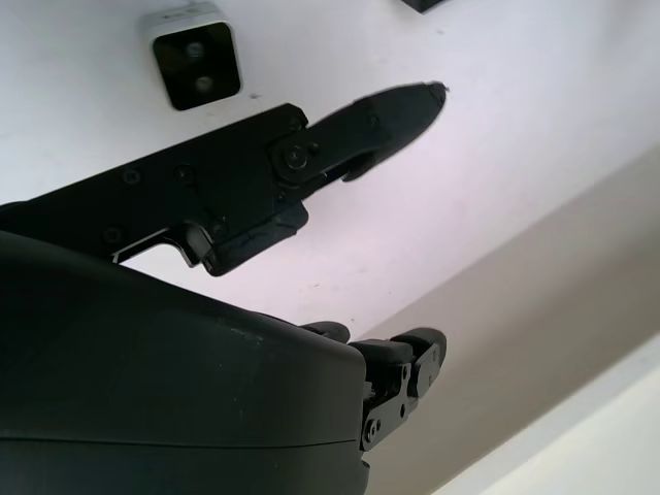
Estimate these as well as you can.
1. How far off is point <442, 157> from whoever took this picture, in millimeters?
Roughly 417 millimeters.
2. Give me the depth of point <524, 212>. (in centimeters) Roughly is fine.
Roughly 67 centimeters.
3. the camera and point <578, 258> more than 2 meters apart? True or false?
False.
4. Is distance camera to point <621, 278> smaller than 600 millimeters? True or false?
False.
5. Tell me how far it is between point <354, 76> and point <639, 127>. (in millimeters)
Roughly 596 millimeters.
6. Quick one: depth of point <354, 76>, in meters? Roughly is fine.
Roughly 0.28 meters.
